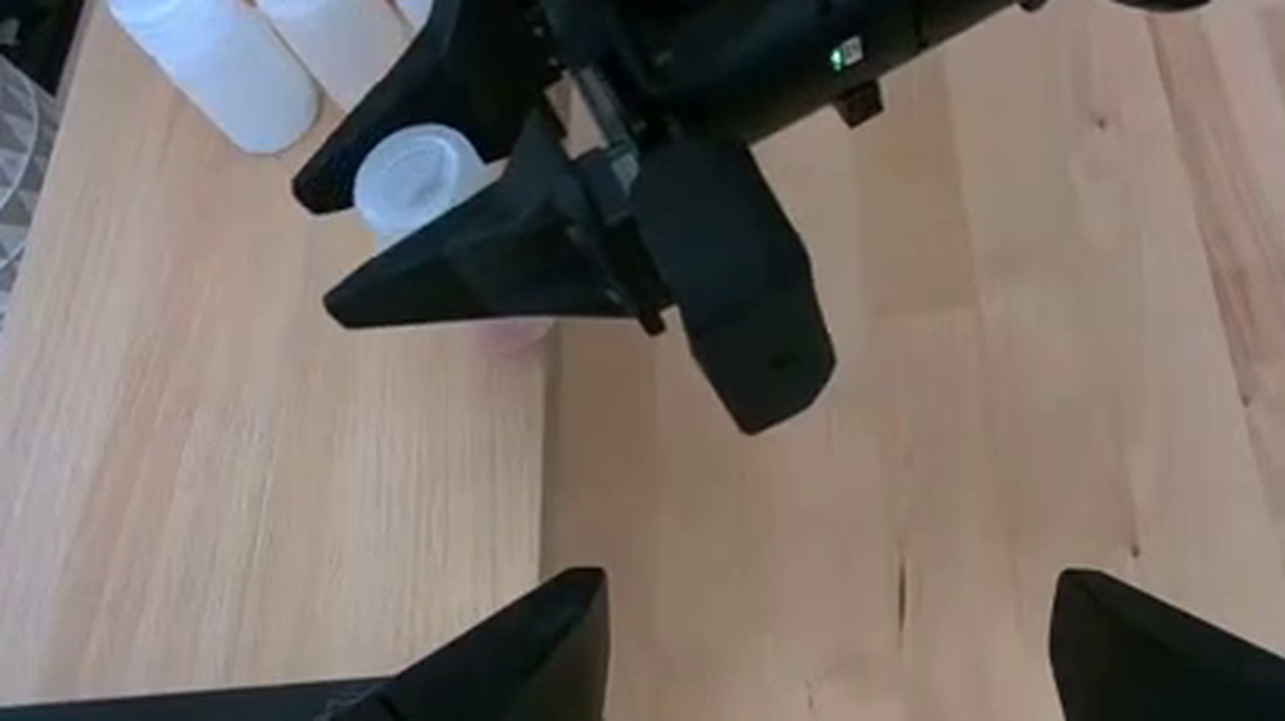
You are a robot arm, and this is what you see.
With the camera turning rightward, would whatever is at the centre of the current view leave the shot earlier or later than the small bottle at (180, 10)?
Later
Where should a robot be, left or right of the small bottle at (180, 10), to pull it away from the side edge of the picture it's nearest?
Right
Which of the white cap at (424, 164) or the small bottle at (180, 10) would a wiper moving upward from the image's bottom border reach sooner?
The white cap
